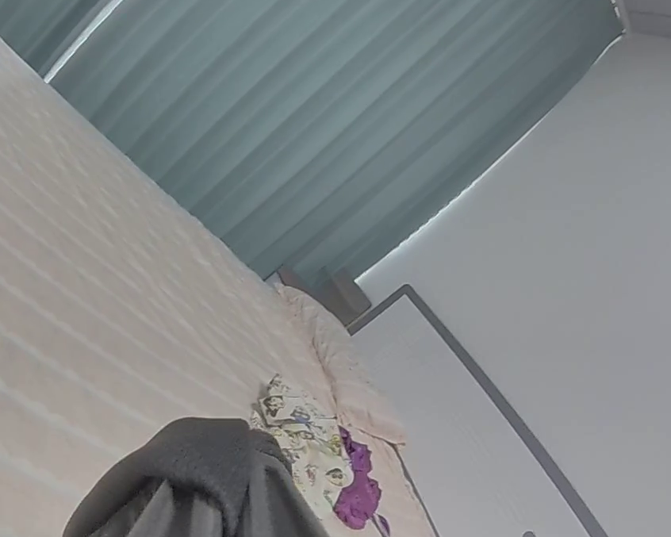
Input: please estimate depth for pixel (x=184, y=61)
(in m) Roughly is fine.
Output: 1.4 meters
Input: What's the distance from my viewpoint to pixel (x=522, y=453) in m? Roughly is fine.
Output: 1.3 meters
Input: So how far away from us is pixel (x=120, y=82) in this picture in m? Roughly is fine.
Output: 1.4 meters
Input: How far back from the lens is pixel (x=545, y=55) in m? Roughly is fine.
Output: 2.0 meters
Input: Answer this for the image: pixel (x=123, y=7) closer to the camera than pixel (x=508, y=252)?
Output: Yes
